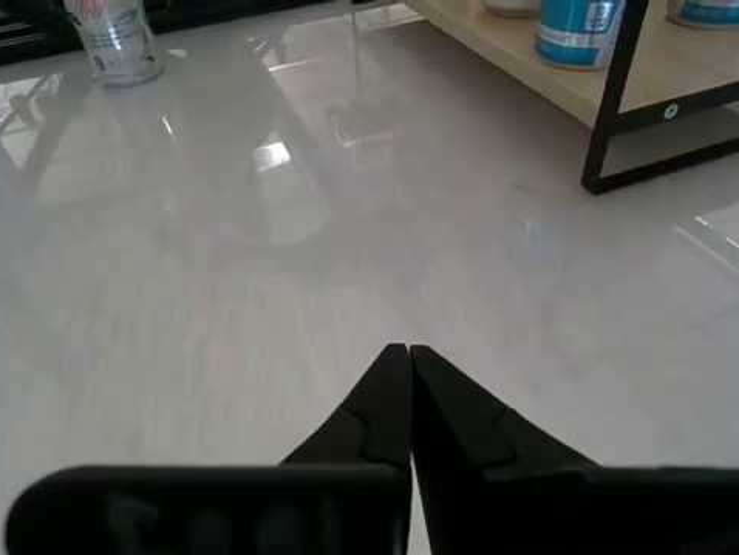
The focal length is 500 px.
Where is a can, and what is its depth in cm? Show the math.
Pixel: (130, 33)
Endpoints: (85, 47), (147, 26)
Size in the image = √((147 − 85)² + (47 − 26)²) = 65 px
True size ≈ 5.2 cm
Depth = focal length × true size ÷ size in the image = 500 × 5.2 ÷ 65 = 40.0 cm
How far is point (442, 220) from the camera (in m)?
0.262
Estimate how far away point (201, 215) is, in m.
0.283
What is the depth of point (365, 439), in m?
0.065
